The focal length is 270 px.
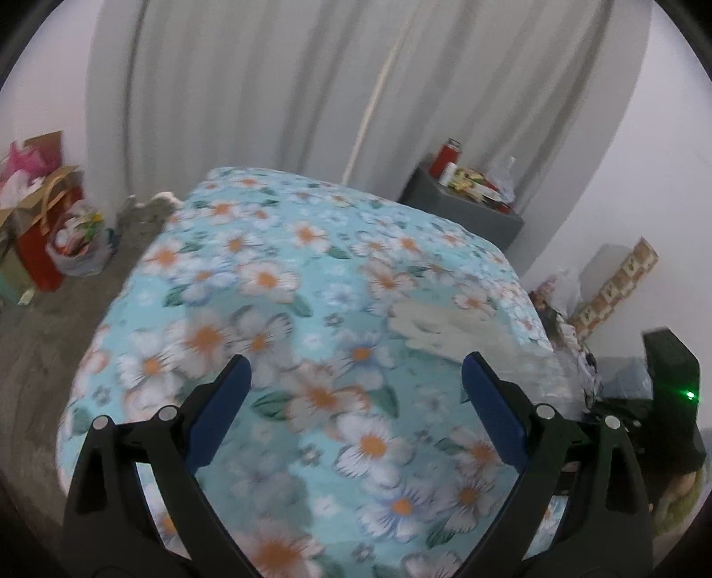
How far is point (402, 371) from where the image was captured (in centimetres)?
25.1

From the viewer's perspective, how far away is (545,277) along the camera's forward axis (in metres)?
1.294

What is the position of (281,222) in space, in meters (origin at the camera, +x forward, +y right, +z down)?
(0.350, -0.100, -0.082)

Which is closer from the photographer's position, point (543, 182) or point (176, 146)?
point (176, 146)

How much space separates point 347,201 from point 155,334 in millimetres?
360

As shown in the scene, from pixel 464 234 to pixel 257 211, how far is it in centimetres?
39.1

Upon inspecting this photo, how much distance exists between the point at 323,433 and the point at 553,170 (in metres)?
1.553

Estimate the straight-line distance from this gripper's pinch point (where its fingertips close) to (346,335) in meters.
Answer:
0.130

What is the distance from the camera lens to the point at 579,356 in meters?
1.047

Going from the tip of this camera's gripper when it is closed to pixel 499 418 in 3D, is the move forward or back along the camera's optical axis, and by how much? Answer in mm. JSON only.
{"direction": "back", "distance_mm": 52}

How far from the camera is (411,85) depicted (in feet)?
2.745

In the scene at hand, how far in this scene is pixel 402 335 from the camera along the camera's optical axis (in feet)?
0.927

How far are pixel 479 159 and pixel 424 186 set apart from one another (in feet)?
1.461

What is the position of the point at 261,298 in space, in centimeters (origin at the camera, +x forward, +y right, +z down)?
(25.3, -9.2, 1.4)

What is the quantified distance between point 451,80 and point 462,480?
46.99 inches

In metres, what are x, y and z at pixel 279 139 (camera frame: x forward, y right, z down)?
(0.978, -0.318, -0.591)

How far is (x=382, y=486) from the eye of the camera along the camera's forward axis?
0.166 meters

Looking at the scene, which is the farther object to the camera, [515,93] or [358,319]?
[515,93]

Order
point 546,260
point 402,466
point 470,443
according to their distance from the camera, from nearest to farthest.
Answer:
point 402,466 < point 470,443 < point 546,260

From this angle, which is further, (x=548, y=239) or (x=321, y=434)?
(x=548, y=239)

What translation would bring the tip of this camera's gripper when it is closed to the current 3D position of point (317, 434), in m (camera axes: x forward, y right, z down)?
(0.052, -0.030, 0.079)

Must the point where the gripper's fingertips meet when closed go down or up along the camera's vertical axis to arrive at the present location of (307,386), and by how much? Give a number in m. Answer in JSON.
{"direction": "down", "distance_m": 0.049}

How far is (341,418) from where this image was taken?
0.650ft

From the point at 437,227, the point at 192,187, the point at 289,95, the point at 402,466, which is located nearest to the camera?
the point at 402,466

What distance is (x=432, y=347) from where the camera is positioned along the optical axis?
0.284 meters

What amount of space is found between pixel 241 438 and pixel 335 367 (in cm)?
10.2

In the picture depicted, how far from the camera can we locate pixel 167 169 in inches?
37.22
